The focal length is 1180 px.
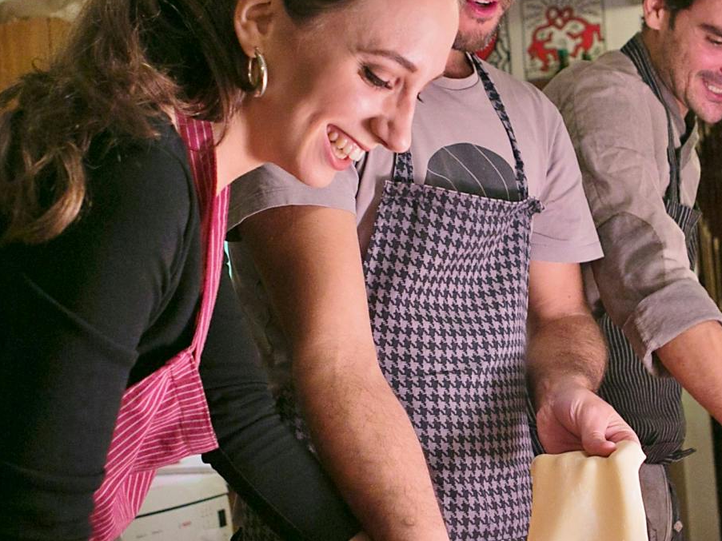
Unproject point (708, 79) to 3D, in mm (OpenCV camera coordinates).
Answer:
(638, -351, 2138)

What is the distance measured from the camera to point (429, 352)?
59.7 inches

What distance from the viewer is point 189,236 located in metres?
0.90

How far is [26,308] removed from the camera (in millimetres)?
800

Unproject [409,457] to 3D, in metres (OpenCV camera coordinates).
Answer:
(0.05, 0.20, 1.26)

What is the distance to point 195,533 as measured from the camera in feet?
11.1

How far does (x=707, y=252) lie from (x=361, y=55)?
4165 millimetres

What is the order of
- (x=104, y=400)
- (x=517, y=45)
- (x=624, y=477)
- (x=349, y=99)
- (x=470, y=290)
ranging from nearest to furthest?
(x=104, y=400) → (x=349, y=99) → (x=624, y=477) → (x=470, y=290) → (x=517, y=45)

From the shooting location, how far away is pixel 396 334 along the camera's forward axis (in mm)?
1499

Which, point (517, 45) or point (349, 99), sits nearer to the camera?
point (349, 99)

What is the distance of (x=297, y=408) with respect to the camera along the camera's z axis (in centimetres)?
144

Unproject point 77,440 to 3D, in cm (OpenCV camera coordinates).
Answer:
(-18, 11, 79)

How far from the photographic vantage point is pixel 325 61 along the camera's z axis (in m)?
1.02

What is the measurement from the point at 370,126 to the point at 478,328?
1.81 feet

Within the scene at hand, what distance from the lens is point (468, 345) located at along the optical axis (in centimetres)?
156

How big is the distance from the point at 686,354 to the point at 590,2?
359 cm

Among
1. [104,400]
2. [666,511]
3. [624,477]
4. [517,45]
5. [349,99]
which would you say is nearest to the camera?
[104,400]

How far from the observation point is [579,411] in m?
1.45

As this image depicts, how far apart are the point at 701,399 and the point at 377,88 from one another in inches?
27.2

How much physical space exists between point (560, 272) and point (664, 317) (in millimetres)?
236

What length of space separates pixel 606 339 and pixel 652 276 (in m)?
0.49

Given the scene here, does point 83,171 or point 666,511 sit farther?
point 666,511

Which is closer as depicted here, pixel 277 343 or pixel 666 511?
pixel 277 343
